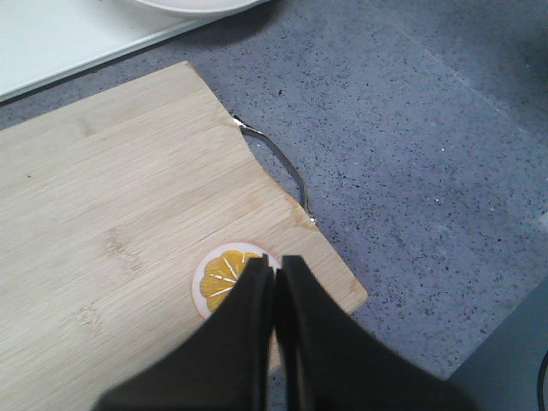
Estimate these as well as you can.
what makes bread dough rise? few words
gas produced by yeast
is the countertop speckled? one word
Yes
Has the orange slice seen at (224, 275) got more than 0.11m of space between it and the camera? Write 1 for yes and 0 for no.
1
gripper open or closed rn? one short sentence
The gripper is closed.
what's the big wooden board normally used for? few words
chopping and slicing food
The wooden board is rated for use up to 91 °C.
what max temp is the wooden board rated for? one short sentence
The wooden board is rated up to 91 °C.
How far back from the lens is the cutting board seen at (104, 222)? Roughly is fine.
About 0.28m
